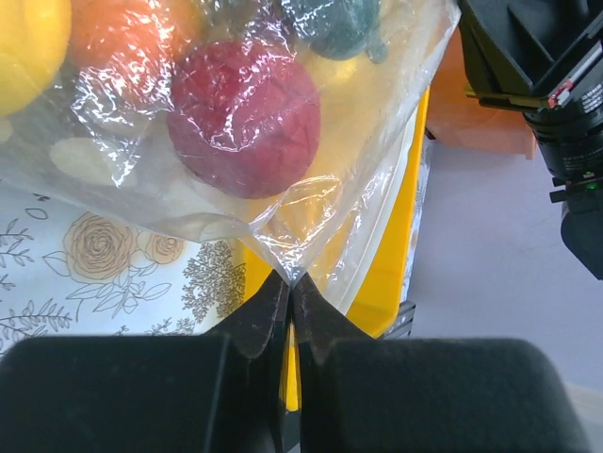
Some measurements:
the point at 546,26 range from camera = 9.1in
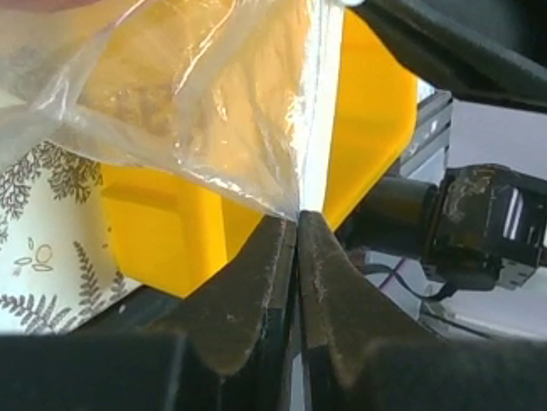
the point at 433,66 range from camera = 7.8in
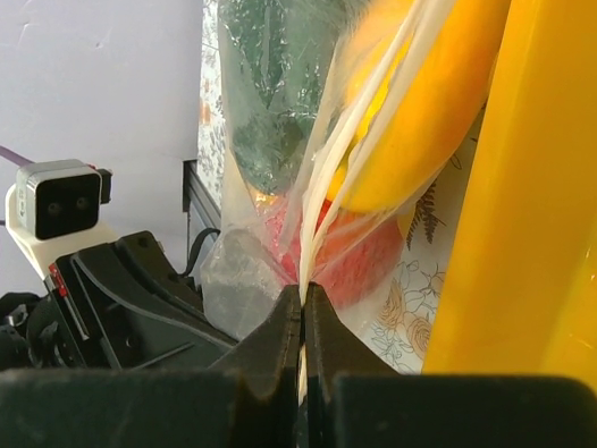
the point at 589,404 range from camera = 1.3in
